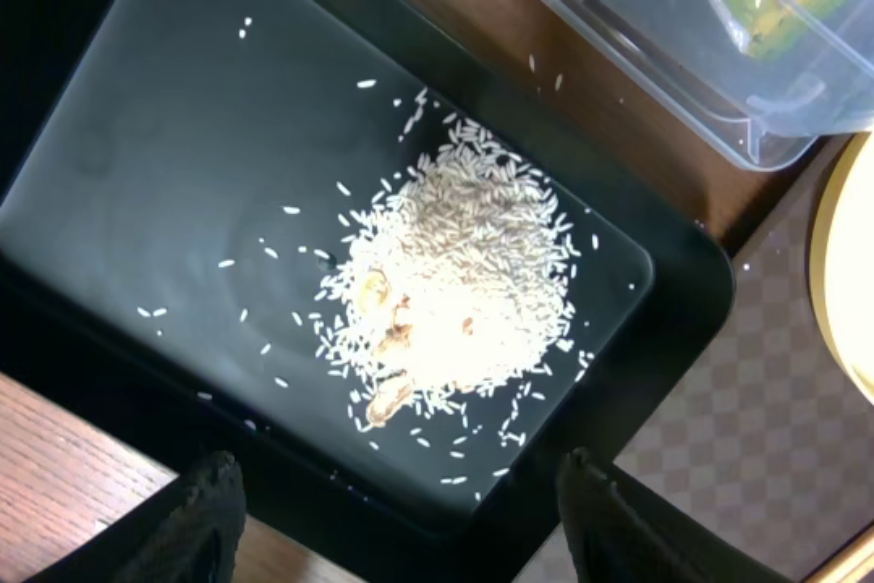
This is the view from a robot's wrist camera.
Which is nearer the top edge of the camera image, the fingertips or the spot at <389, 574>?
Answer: the fingertips
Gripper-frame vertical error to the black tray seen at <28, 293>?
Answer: down 1.0 inches
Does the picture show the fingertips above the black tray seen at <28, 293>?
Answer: nope
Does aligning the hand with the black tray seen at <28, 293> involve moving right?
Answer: nope
